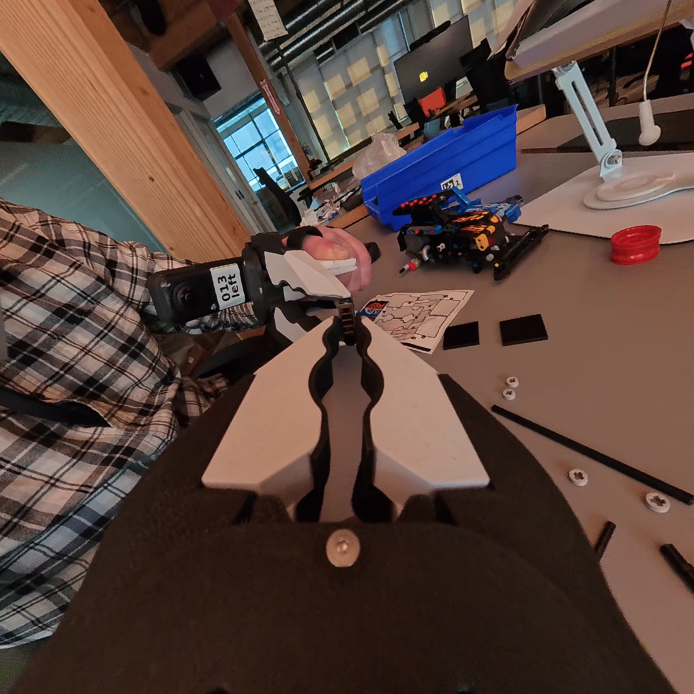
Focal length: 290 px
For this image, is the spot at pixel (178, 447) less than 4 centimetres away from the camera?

No

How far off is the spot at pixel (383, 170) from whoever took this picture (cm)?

72.7

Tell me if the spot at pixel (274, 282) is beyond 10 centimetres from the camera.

Yes

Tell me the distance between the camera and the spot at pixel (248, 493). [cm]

6.2

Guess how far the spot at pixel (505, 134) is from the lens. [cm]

53.8

